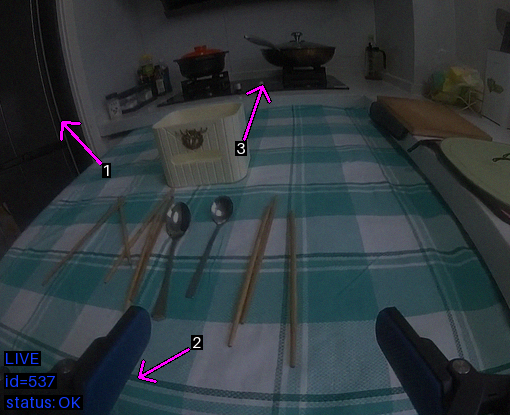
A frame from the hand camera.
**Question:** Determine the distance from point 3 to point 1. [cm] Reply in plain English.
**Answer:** My estimate is 83.7 centimetres.

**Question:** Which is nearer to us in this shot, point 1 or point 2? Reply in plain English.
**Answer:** Going with point 2.

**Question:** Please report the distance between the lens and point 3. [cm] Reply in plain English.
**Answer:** Looks like 96.9 centimetres.

